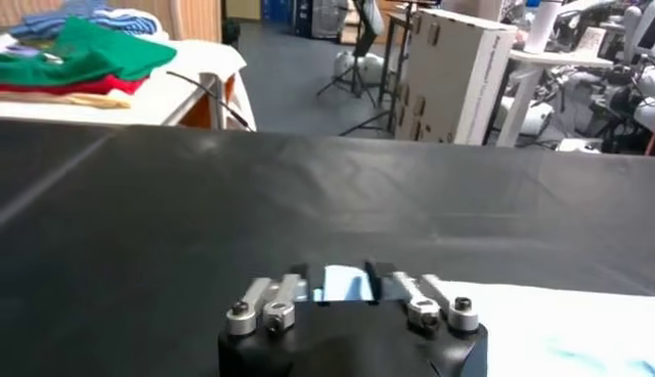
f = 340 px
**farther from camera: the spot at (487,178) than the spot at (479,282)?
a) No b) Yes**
b)

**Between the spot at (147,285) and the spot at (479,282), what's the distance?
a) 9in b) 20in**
a)

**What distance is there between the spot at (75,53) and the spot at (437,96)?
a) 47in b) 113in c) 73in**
a)

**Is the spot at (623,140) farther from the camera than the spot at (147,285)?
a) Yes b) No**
a)

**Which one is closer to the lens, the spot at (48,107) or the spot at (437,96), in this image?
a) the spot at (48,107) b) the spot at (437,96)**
a)

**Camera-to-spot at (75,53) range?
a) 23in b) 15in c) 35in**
a)

